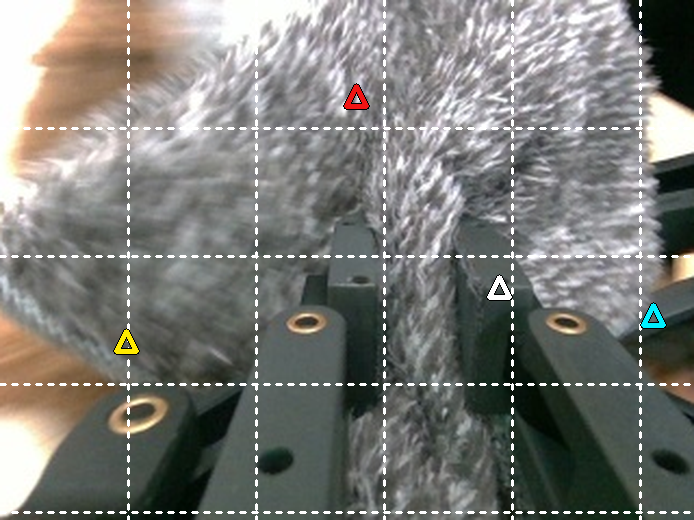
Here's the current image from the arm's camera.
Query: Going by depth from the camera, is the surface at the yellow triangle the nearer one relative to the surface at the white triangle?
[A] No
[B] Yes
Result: A
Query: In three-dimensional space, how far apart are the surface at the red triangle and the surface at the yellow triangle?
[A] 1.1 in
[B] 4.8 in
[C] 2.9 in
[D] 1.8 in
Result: C
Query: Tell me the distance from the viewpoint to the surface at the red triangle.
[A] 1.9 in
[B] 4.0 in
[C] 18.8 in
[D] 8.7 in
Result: B
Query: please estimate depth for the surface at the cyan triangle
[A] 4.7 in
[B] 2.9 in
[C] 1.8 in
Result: A
